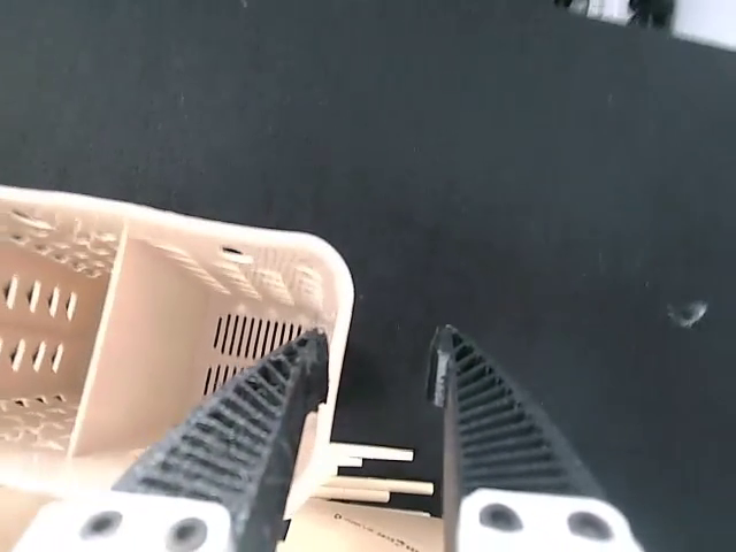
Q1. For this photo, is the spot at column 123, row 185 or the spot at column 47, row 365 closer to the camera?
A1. the spot at column 47, row 365

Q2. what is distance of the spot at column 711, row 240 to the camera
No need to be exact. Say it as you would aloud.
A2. thirty-one centimetres

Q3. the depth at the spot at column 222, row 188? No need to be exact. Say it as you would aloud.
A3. thirty-one centimetres

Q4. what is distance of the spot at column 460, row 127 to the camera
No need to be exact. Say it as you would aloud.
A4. thirty-two centimetres

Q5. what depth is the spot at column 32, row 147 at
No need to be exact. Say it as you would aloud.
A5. thirty-one centimetres

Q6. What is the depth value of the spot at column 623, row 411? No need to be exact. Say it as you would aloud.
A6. twenty-nine centimetres

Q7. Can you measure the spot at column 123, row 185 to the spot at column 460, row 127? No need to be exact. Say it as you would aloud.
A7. twenty centimetres

